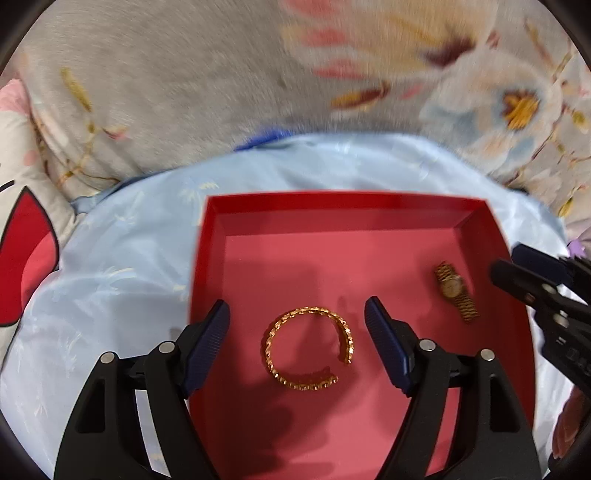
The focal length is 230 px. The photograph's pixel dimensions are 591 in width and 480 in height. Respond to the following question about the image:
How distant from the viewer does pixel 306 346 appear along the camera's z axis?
0.140 metres

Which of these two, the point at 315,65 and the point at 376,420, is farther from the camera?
the point at 315,65

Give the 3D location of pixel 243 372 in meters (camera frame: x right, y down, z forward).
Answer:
(-0.035, 0.088, 0.129)

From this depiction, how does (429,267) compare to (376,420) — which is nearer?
(376,420)

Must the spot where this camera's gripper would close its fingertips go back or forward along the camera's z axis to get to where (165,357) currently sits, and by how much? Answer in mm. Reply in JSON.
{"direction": "back", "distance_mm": 66}

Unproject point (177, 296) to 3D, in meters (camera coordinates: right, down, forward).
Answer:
(-0.095, 0.046, 0.161)

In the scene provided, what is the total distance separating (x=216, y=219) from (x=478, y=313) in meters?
0.232

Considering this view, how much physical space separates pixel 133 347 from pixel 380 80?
0.306 m

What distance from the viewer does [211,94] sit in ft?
0.546

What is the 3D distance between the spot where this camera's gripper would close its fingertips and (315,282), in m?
0.038

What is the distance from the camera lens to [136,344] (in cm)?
13.6

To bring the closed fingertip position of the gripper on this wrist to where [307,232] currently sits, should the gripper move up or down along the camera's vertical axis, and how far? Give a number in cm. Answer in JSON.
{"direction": "up", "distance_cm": 4.0}

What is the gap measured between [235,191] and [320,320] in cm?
13.5

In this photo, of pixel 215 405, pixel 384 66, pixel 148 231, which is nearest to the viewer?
pixel 215 405

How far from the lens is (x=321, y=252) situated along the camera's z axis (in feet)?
0.582

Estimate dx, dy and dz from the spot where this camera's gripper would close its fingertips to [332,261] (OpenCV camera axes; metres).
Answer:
(0.029, -0.018, 0.043)

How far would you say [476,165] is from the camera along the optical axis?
0.213m

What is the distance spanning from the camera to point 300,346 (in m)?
0.140

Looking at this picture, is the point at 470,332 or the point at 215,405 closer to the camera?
the point at 215,405

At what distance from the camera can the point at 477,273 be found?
168 millimetres

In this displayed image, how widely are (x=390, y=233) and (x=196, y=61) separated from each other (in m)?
0.226

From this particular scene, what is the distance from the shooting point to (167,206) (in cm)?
19.9

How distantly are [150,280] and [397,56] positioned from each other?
279 millimetres

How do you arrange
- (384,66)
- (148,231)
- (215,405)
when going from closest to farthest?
1. (215,405)
2. (384,66)
3. (148,231)

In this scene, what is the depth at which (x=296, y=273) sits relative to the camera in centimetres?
16.8

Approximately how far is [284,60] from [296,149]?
8.9cm

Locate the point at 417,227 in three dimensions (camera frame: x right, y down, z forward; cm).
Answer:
(11.2, -1.1, 18.8)
